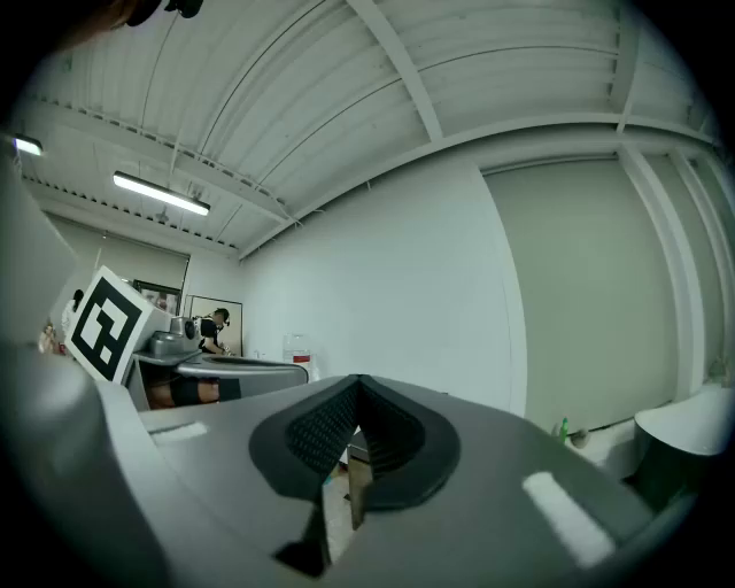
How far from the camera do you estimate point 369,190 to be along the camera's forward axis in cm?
167.4

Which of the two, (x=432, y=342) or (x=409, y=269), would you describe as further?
(x=409, y=269)

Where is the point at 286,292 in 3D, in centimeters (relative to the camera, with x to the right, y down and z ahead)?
(-105.6, 0.7, 212.7)

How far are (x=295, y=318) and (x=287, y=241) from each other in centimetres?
119.7

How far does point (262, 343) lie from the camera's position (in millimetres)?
2290

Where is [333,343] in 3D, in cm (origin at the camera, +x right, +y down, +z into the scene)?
(-31.8, 48.3, 155.0)

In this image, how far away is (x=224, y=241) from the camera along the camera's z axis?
9.291ft

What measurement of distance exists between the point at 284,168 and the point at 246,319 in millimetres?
2590

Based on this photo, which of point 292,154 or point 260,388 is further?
point 292,154

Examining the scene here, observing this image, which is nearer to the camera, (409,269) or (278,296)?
(409,269)

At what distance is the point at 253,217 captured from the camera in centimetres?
228.4

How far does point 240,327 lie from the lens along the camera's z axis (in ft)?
9.337

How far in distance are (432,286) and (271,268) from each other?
238.6 centimetres

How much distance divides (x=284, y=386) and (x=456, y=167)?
1765 millimetres

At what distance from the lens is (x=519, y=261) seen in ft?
3.259

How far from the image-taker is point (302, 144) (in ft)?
4.207

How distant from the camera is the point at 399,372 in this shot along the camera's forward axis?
1.178 metres

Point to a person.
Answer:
[217,327]
